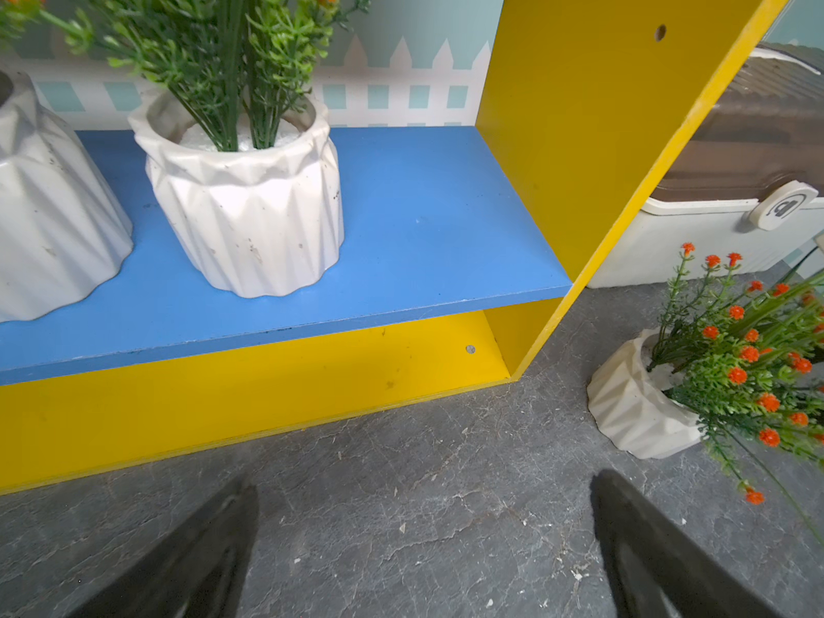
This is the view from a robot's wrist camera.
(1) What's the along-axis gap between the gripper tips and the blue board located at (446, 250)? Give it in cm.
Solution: Around 16.6 centimeters forward.
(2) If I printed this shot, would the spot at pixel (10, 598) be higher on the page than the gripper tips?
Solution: No.
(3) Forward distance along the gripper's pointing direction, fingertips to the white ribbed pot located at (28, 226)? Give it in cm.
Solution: I'd say 8.5 centimeters.
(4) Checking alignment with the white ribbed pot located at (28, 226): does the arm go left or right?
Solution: That's left.
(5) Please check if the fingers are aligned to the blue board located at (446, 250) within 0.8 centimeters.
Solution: No
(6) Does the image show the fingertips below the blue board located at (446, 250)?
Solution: Yes.
